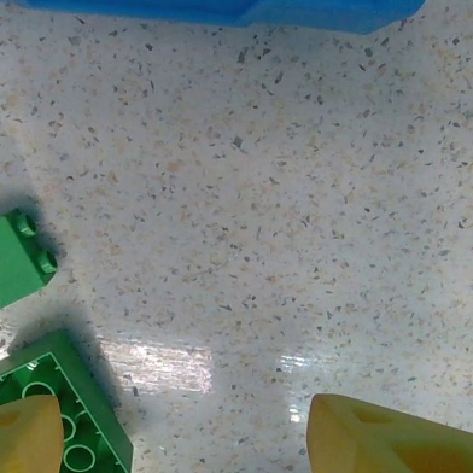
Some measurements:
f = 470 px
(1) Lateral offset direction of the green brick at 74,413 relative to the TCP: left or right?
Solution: My answer: left.
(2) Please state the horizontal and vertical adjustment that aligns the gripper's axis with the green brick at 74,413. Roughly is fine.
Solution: Move 0.04 metres to the left and 0.07 metres down.
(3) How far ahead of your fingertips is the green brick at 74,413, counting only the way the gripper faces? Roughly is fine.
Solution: Approx. 0.07 metres.
